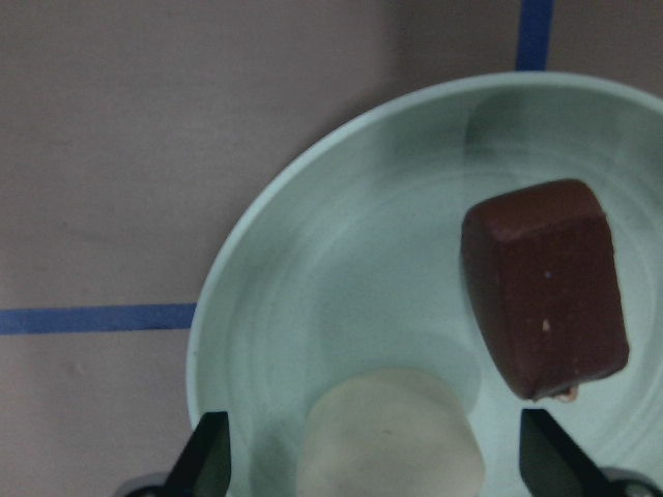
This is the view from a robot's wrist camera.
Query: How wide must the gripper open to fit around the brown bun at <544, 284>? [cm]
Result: Somewhere near 4.1 cm.
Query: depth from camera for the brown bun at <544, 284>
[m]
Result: About 0.125 m.
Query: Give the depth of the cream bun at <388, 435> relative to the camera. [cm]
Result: About 14.5 cm from the camera.
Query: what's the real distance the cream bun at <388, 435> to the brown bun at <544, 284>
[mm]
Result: I get 64 mm.
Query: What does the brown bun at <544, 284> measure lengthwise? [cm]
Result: I make the brown bun at <544, 284> about 6.1 cm.
